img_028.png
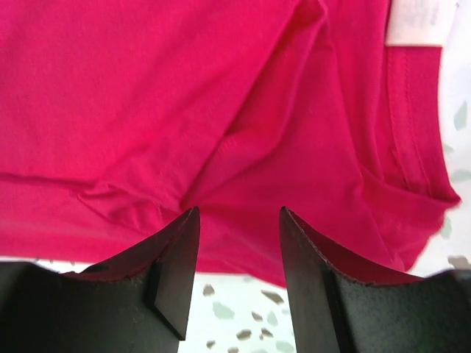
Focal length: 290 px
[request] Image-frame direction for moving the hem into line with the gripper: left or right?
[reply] left
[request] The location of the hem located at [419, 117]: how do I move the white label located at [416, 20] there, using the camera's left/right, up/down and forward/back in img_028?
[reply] 0.012 m right / 0.045 m down / 0.017 m forward
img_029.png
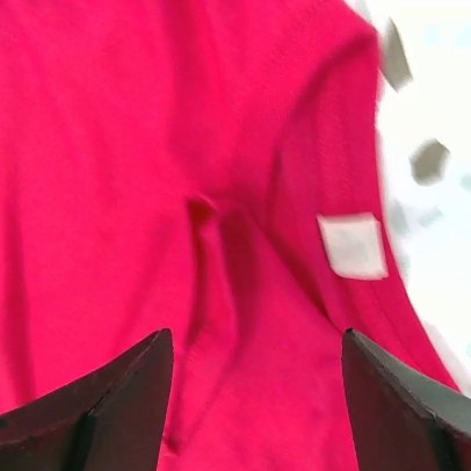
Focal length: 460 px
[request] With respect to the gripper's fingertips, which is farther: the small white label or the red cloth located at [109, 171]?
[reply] the red cloth
